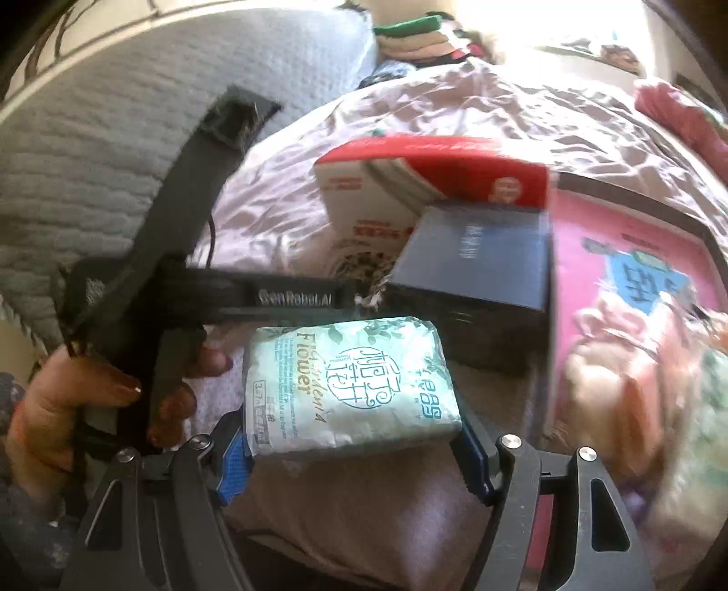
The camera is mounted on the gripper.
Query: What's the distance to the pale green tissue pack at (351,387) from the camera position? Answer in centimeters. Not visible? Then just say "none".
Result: Roughly 9.1 cm.
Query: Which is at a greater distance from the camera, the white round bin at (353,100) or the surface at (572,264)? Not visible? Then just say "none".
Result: none
